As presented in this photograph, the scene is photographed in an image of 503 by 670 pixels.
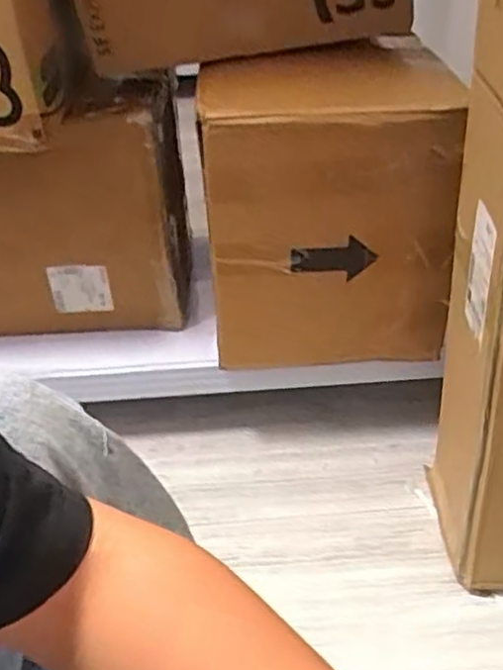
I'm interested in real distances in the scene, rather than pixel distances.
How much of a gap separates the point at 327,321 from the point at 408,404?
265mm

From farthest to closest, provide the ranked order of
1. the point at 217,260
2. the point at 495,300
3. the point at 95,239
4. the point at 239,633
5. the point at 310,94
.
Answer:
the point at 95,239
the point at 217,260
the point at 310,94
the point at 495,300
the point at 239,633

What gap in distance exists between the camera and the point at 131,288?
3.244 ft

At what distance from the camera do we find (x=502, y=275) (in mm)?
591

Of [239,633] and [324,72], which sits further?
[324,72]

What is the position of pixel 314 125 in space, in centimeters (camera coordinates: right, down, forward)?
(6.9, -22.2, 76.1)

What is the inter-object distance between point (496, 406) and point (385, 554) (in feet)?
0.96

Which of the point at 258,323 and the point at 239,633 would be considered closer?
the point at 239,633

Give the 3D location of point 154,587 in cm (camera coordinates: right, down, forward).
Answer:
(-4.0, 10.6, 28.6)

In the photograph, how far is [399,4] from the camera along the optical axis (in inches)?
34.31

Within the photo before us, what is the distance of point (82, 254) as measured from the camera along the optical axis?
961mm

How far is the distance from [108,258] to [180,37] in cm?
37.4

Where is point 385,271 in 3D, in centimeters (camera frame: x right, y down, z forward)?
(16.6, -7.7, 85.7)

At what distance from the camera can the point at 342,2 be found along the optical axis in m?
0.88

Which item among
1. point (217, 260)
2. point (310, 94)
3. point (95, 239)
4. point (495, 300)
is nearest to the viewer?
point (495, 300)

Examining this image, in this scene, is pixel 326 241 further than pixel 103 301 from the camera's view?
No

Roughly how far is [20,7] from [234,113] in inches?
8.98

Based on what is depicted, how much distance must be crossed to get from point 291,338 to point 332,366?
77 millimetres

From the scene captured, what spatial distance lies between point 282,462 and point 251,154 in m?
0.44

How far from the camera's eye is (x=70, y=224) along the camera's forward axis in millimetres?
937

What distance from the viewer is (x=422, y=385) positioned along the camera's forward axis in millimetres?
1063

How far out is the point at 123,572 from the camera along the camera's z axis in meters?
0.29

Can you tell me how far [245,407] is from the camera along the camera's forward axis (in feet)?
3.62
